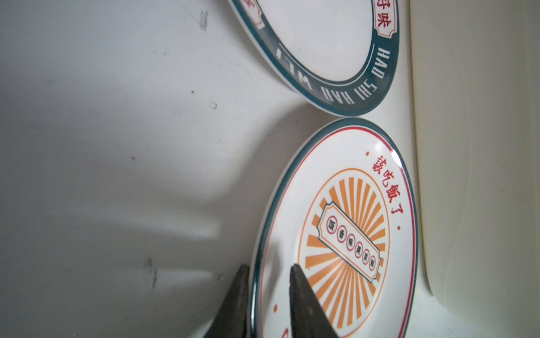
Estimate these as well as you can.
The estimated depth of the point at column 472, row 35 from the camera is 17.1 cm.
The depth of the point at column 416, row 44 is 21.4 cm.
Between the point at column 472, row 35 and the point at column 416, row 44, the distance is 5.0 cm.
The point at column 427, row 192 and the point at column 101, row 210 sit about 27.8 cm from each other.
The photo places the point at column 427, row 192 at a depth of 21.3 cm.
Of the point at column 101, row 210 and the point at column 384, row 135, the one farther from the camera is the point at column 384, row 135.
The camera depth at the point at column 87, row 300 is 6.2 cm.
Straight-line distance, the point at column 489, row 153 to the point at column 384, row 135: 11.1 cm.
